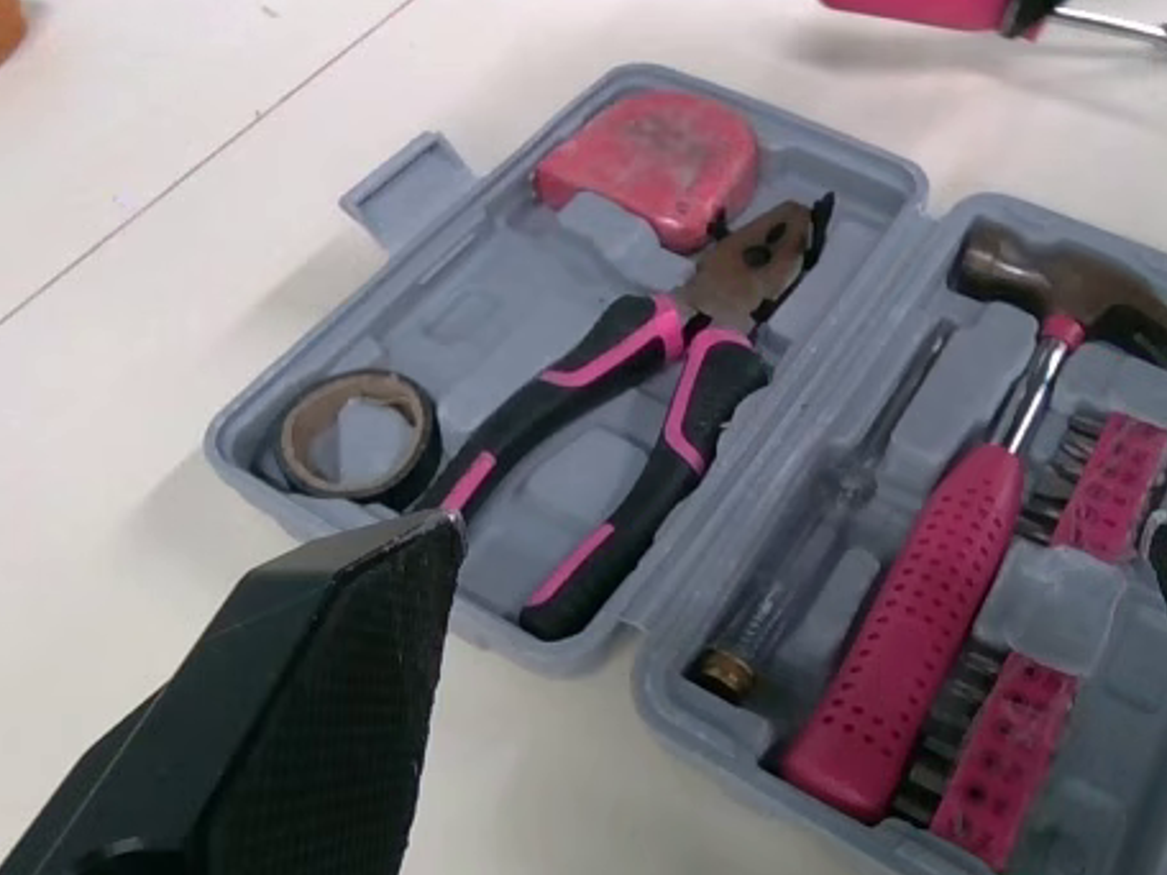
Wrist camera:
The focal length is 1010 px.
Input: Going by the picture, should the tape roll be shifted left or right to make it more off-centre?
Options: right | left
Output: left
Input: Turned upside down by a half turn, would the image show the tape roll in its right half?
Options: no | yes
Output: yes
